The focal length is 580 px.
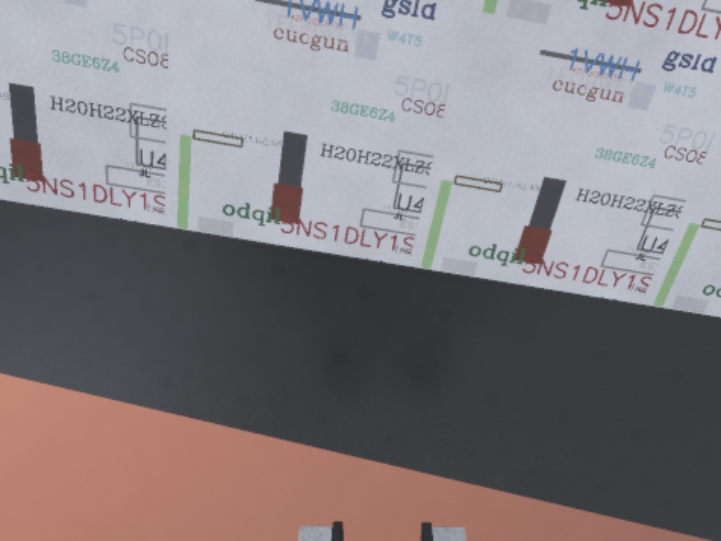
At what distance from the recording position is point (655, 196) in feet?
0.378

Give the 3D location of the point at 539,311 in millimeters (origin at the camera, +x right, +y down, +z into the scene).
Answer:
(40, 9, 130)

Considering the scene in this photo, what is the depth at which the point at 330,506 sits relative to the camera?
1075 mm

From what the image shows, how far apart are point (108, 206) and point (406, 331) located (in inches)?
2.73

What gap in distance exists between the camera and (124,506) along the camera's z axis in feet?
3.586

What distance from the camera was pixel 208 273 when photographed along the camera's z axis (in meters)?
0.128

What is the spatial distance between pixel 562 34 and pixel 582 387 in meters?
0.082

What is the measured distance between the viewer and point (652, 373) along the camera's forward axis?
0.449 ft

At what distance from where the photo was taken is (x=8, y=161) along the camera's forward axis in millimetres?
117

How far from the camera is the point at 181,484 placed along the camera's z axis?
106.0cm

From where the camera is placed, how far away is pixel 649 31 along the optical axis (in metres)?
0.100

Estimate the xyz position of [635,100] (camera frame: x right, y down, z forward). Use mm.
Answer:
(52, -32, 106)

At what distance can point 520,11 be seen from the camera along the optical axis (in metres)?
0.100

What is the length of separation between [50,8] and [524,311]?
0.364 feet

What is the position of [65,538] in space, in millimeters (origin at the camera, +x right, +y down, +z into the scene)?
(-554, 503, 1140)

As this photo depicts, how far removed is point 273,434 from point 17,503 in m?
1.185
